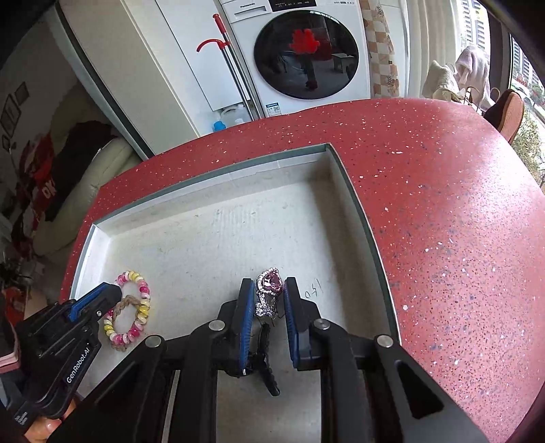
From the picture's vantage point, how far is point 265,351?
105 millimetres

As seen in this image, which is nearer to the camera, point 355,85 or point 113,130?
point 355,85

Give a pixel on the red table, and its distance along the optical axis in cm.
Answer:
(443, 222), 12.2 cm

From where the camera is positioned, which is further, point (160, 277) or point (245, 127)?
point (245, 127)

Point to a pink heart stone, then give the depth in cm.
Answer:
(271, 283), 12.3 cm

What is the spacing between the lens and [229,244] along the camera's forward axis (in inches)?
6.49

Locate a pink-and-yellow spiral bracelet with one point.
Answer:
[145,300]

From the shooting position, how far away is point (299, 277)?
0.13 metres

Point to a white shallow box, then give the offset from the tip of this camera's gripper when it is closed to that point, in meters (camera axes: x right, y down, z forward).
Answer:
(341, 191), offset (0.053, -0.067, 0.015)

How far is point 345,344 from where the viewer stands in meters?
0.06

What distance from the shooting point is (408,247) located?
0.12 m

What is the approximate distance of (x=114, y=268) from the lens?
19.6 cm

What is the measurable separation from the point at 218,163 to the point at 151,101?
2.336ft

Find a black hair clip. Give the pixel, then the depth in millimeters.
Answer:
[263,360], 100 millimeters

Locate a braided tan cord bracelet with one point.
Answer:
[124, 303]

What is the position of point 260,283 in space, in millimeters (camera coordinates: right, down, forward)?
(-4, 30, 124)

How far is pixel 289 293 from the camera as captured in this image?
0.10 metres

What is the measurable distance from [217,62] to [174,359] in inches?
44.33

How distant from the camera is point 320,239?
14.4cm

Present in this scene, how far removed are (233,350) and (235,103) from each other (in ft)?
3.84

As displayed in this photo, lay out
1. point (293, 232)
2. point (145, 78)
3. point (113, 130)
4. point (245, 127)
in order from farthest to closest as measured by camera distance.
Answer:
point (113, 130) > point (145, 78) > point (245, 127) > point (293, 232)

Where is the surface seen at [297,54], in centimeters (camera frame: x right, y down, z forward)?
(14.0, -82.0, 69.3)

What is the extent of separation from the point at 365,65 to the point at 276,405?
3.987ft
